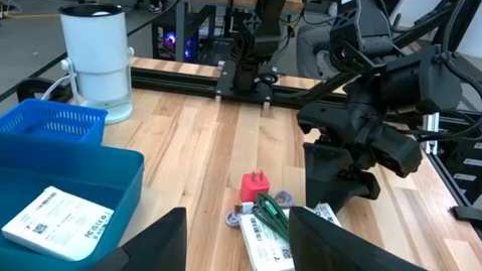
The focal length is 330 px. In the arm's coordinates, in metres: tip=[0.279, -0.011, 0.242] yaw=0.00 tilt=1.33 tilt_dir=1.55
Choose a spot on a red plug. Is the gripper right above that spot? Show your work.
Red plug: pixel (255, 184)
Where the gripper would land: below the image
Offset right in the image ≈ 0.068 m
Offset up in the image ≈ 0.281 m
Image right, in the arm's axes = (cos(yaw), sin(yaw)) = (cos(0.00), sin(0.00)) = (1.000, 0.000)
Image up, in the arm's axes = (-sin(yaw), cos(yaw)) = (0.000, 1.000)
Move = offset right · image right + offset up · image up = 0.068 · (1.000, 0.000) + 0.281 · (0.000, 1.000) = (0.068, 0.281) m
Target = tip + move = (0.279, -0.011) + (0.068, 0.281) = (0.347, 0.270) m
Distance to move = √(0.068² + 0.281²) = 0.289 m
Lined up (within 0.02 m)? 0.289 ≥ 0.02, so no
